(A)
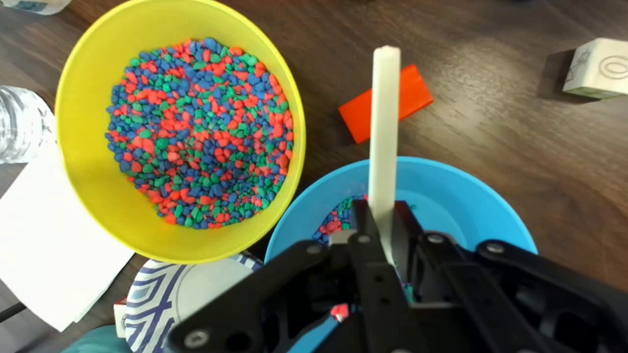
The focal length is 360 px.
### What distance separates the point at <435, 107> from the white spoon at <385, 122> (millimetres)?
Straight line: 140 millimeters.

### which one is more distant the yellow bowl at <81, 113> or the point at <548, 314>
I'd go with the yellow bowl at <81, 113>.

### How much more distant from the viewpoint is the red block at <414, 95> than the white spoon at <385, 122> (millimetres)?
94 millimeters farther.

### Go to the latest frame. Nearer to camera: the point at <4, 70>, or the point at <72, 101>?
The point at <72, 101>, it seems.

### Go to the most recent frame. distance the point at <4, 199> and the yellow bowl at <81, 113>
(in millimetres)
Roughly 149 millimeters in a straight line.

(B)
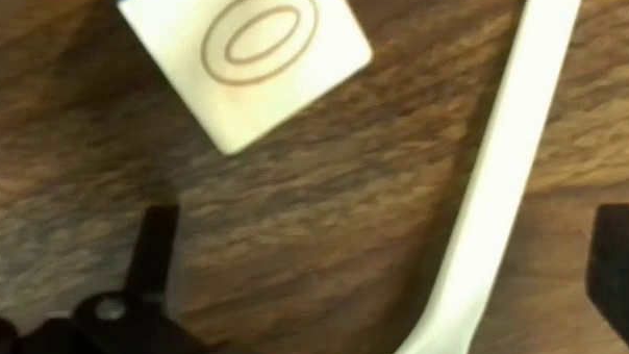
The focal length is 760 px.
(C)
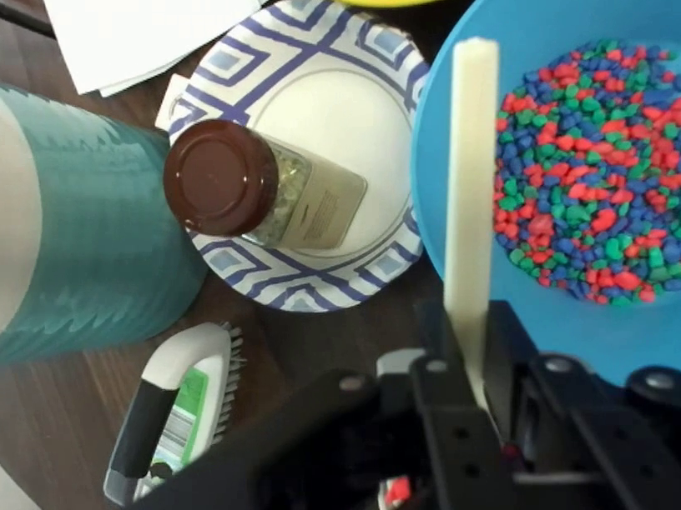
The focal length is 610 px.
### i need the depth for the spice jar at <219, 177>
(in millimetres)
About 231 millimeters from the camera.

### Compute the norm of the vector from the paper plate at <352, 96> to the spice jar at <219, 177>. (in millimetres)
120 millimeters or so.

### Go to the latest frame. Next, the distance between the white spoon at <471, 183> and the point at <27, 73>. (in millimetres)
Roughly 378 millimeters.

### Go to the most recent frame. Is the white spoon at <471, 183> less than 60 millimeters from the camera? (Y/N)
N.

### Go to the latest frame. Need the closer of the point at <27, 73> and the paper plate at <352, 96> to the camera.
The closer one is the paper plate at <352, 96>.

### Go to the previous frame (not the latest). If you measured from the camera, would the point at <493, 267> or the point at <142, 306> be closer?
I'd say the point at <142, 306>.

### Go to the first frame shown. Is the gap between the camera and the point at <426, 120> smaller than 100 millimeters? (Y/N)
N.

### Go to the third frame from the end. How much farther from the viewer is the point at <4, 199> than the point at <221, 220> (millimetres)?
Just about 52 millimeters.

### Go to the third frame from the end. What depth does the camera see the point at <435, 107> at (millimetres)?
That's 273 millimeters.

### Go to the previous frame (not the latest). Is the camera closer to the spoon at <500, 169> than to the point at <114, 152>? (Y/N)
N.

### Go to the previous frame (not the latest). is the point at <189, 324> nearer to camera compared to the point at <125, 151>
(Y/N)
N.

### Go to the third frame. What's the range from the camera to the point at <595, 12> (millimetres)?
About 263 millimeters from the camera.

